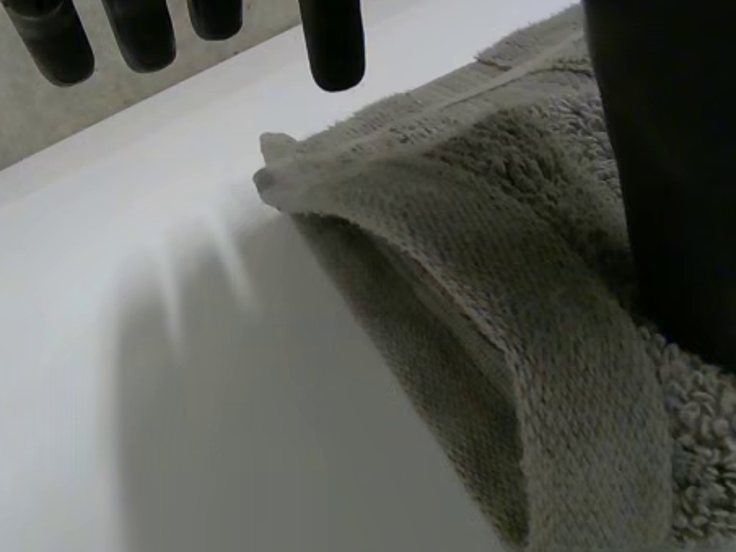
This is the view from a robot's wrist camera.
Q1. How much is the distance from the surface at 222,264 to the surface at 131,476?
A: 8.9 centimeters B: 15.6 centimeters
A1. A: 8.9 centimeters

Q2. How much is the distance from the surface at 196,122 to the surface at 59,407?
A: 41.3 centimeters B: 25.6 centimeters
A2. B: 25.6 centimeters

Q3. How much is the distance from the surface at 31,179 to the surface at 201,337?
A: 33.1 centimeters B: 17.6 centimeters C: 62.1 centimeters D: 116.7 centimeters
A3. A: 33.1 centimeters

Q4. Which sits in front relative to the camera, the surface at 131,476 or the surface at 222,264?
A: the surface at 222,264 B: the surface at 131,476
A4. B: the surface at 131,476

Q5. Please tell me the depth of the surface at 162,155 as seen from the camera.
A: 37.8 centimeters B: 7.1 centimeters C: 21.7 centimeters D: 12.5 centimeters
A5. A: 37.8 centimeters

